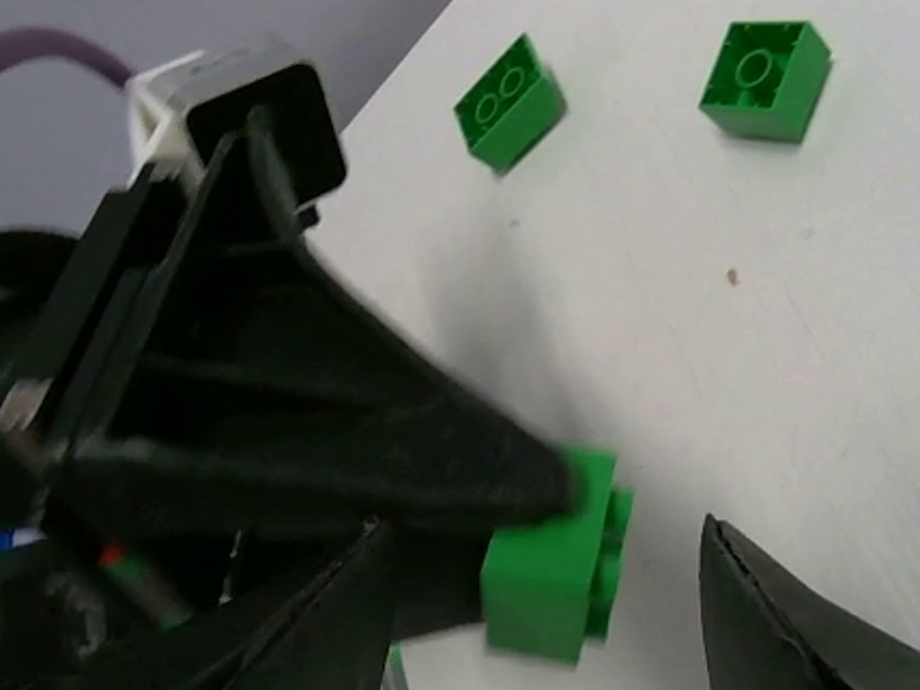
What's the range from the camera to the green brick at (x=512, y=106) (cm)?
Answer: 36.8 centimetres
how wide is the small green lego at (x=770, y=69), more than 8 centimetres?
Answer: no
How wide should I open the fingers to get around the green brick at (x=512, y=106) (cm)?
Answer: 4.8 centimetres
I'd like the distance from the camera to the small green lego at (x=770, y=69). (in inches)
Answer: 10.9 inches
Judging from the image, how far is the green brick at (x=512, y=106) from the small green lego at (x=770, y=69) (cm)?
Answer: 13.3 centimetres
